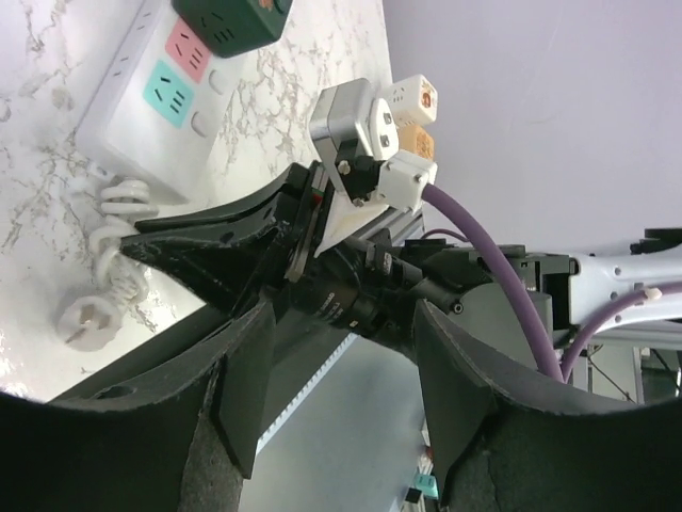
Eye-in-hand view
(1) If this photo were rotated 180 degrees, would the pink outlet near (185, 47) end up right of centre?
a. no
b. yes
Solution: b. yes
(2) If the picture were mirrored top-to-bottom, would the pink outlet near (185, 47) then sit nearer the top edge than the power strip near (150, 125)?
a. no
b. yes
Solution: a. no
(3) If one sentence says the pink outlet near (185, 47) is not left of centre and another says the pink outlet near (185, 47) is not right of centre, which sentence is wrong, the first or the second?
a. the first
b. the second
Solution: a. the first
(4) One statement says the power strip is right of the image centre; another says it is left. Which should be rejected, the second or the first?
a. the first
b. the second
Solution: a. the first
(5) If the power strip were pushed sideways toward the image's nearest edge, would it go left or right?
a. right
b. left
Solution: b. left
